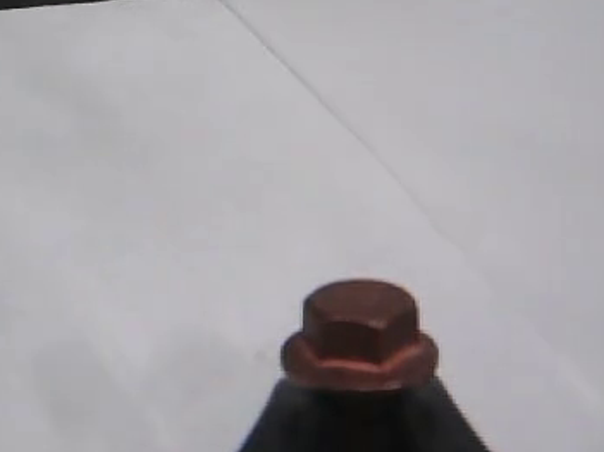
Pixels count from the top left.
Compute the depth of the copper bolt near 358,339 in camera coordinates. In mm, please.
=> Approximately 103mm.
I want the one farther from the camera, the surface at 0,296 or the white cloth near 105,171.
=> The white cloth near 105,171 is farther.
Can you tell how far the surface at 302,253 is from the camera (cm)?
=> The depth is 62.3cm.
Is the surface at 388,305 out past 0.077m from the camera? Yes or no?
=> yes
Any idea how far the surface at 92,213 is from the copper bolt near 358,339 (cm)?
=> It comes to 44.7cm.
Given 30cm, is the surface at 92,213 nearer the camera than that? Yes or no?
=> no
